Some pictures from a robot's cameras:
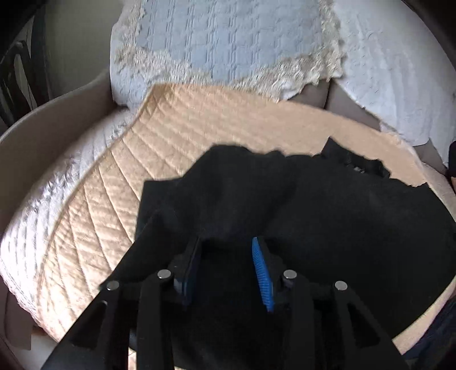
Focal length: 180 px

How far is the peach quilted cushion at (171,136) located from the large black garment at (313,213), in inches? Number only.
9.7
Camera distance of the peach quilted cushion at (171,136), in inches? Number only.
10.9
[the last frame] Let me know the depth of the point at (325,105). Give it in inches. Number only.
18.9
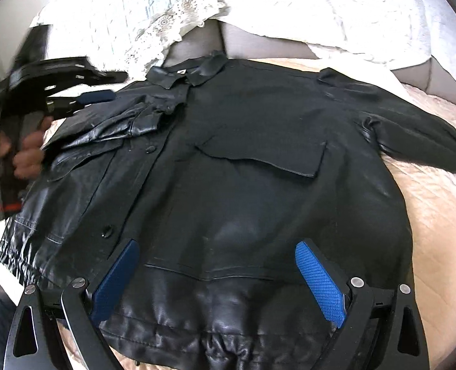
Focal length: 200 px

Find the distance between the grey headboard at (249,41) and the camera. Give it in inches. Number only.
17.1
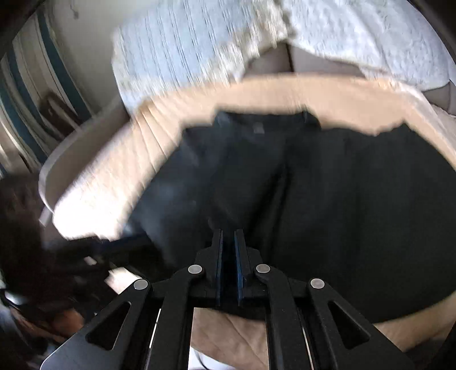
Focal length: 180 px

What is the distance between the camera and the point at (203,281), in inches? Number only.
2.9
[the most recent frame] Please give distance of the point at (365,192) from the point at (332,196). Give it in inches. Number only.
1.5
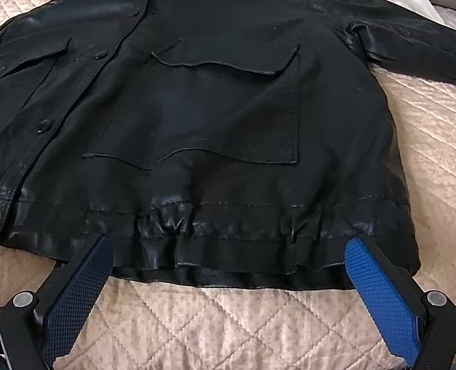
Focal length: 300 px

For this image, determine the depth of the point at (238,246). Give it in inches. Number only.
6.1
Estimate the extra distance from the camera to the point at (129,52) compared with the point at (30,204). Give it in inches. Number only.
4.9
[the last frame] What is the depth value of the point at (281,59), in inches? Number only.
9.8
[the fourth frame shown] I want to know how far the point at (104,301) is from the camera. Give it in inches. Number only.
6.4
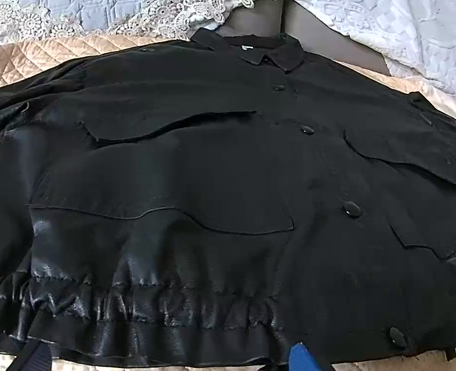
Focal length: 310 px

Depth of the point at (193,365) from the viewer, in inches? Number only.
4.6
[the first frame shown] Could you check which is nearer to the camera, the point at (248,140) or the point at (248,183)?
point at (248,183)
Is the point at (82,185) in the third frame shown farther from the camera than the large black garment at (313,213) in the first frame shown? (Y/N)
Y
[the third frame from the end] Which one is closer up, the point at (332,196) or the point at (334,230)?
point at (334,230)
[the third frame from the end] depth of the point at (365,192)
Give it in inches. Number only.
5.4
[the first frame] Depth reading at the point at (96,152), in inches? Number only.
9.8
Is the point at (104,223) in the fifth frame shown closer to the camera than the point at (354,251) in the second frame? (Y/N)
N
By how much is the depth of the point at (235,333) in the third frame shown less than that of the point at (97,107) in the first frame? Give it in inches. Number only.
9.8
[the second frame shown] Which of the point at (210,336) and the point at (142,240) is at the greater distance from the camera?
point at (142,240)
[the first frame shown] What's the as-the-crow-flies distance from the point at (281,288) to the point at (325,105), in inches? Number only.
24.8
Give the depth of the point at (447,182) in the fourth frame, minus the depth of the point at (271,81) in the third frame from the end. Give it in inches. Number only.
-9.7
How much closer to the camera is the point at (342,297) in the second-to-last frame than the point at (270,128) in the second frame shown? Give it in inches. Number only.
3.5
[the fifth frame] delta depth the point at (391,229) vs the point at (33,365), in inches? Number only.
5.5
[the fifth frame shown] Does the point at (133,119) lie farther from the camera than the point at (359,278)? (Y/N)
Y
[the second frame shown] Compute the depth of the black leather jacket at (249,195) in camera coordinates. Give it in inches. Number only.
7.2
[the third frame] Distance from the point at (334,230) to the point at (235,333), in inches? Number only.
5.2
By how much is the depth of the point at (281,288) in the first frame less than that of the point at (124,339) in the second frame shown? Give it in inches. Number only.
1.5
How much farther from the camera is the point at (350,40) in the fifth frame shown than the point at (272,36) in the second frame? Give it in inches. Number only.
6.5
